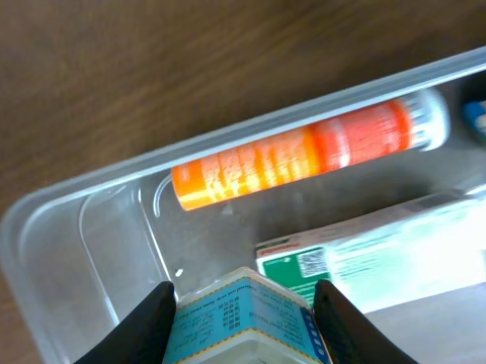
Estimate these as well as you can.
Prompt: With the gripper opened to 40 millimetres, will the container at x=393, y=126 fit between the fingers? Yes or no?
Response: Yes

Prompt: how long is the container at x=393, y=126 actually, not in the image
Response: My estimate is 137 millimetres.

Prompt: What is the distance between the camera and the container at x=393, y=126?
Response: The depth is 157 millimetres.

